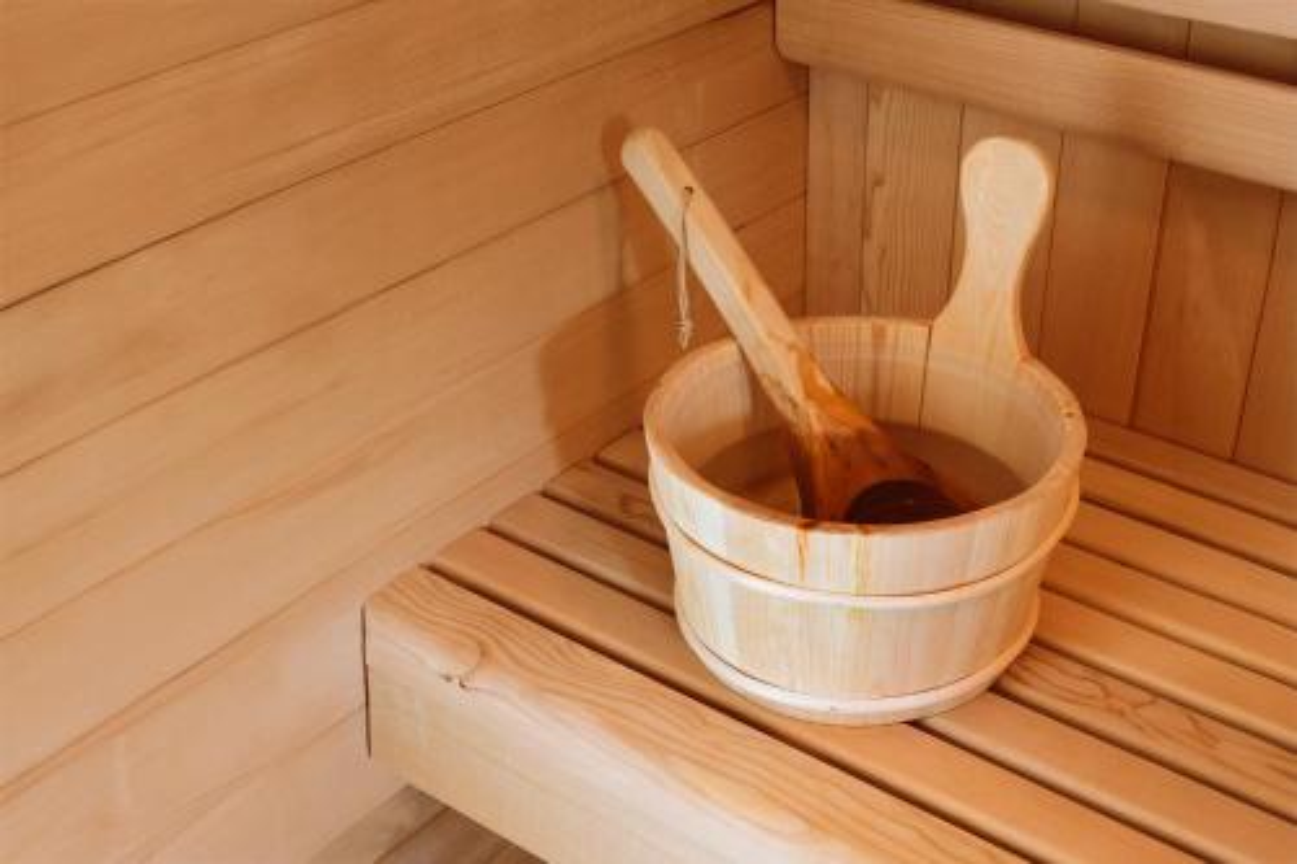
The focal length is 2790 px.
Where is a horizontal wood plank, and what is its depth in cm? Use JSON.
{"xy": [605, 751], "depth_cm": 156.4}
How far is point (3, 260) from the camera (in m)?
1.387
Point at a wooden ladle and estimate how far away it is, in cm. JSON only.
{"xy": [784, 364], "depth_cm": 160.0}
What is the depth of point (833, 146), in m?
1.903
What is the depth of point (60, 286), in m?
1.418
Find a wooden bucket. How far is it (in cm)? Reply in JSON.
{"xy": [893, 574], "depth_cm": 146.5}
